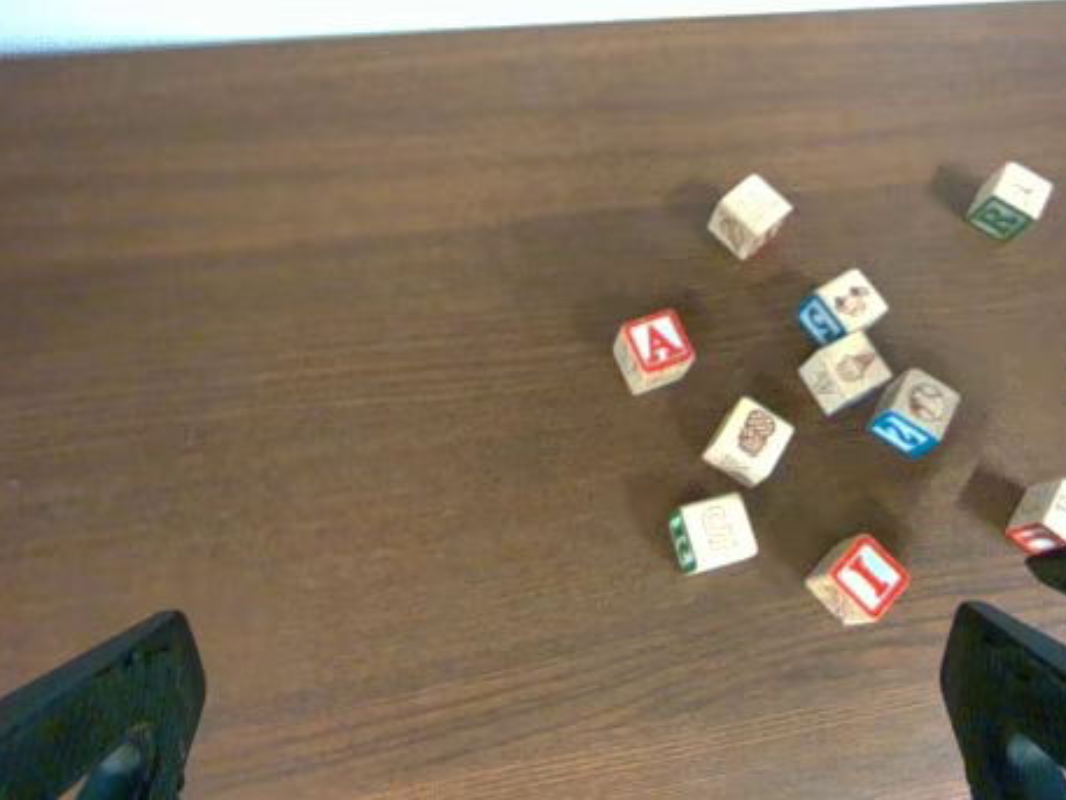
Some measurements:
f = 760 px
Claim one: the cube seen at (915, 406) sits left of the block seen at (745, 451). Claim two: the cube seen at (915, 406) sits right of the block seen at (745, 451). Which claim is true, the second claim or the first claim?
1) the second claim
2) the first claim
1
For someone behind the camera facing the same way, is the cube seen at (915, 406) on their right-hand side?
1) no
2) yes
2
